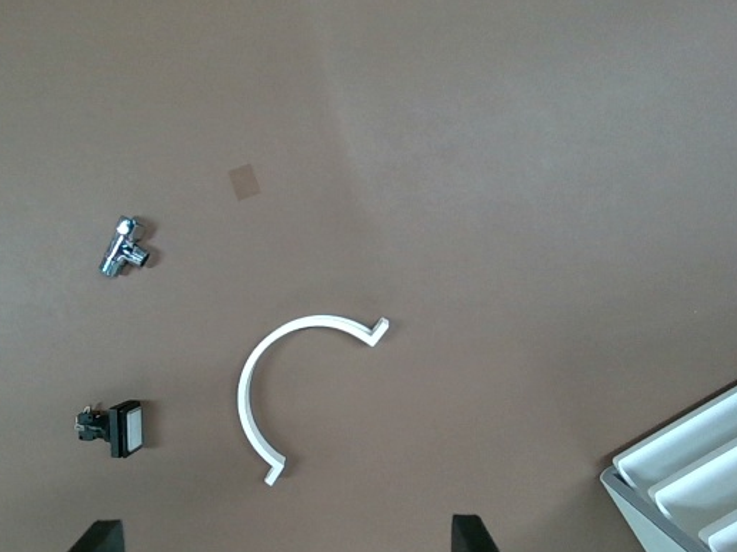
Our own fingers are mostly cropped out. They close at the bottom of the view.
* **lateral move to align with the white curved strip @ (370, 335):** Right 52 mm.
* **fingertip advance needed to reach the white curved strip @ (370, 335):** 368 mm.
